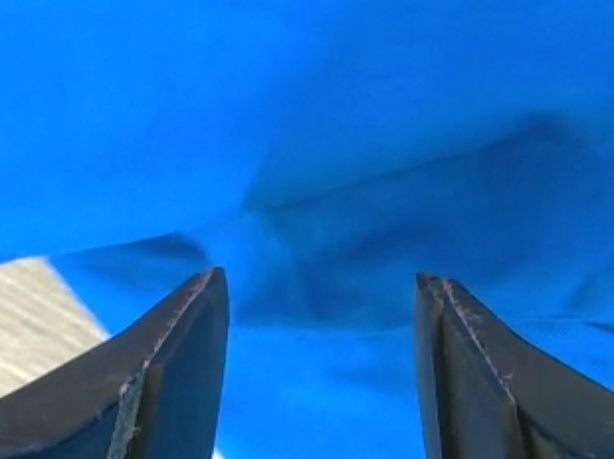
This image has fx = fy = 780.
(1) what is distance of the spot at <143, 458> to the camera
A. 19 centimetres
B. 4 centimetres
C. 9 centimetres
Solution: C
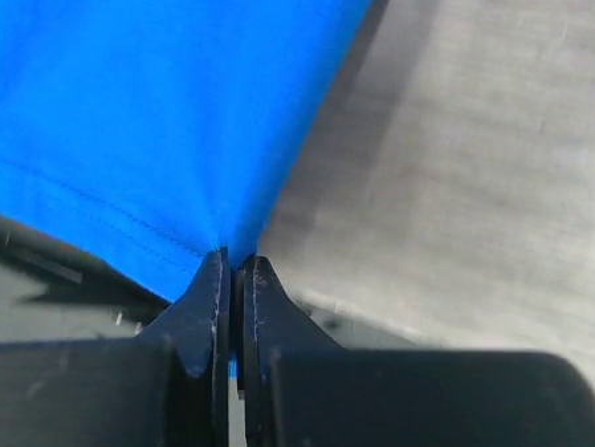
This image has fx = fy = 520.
(2) what is distance of the spot at <469, 200> to the camera
A. 30 centimetres
B. 63 centimetres
C. 14 centimetres
Solution: C
